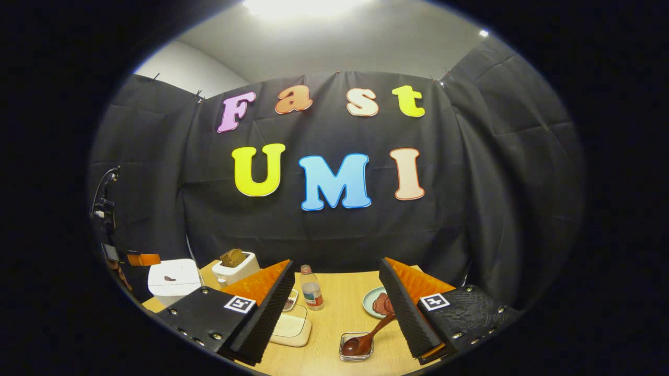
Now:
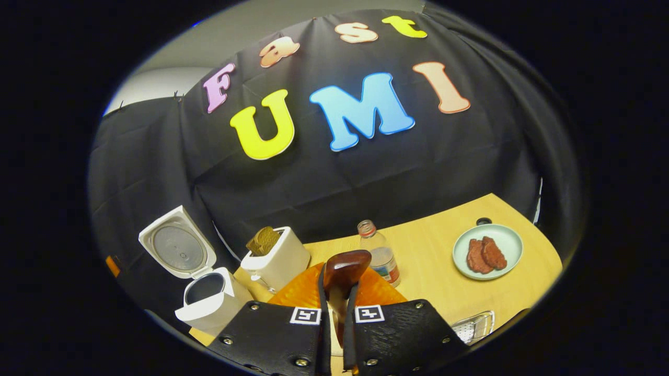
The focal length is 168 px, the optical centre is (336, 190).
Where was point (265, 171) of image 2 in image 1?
[245, 205]
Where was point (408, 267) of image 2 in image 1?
[331, 300]
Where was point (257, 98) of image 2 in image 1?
[260, 142]
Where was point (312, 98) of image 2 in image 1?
[301, 162]
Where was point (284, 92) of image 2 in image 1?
[282, 147]
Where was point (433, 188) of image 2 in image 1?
[369, 252]
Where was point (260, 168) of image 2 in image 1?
[242, 201]
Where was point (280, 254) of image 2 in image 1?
[244, 270]
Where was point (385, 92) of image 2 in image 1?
[357, 173]
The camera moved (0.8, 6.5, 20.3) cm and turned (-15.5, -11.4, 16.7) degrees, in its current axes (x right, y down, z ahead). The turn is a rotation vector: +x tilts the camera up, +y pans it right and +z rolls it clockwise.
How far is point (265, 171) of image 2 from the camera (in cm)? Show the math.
In image 1: (245, 205)
Lens distortion: too large to triangulate
Estimated depth ≈ 66.9 cm
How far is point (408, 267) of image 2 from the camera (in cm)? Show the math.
In image 1: (331, 300)
Lens distortion: too large to triangulate
Estimated depth ≈ 36.5 cm
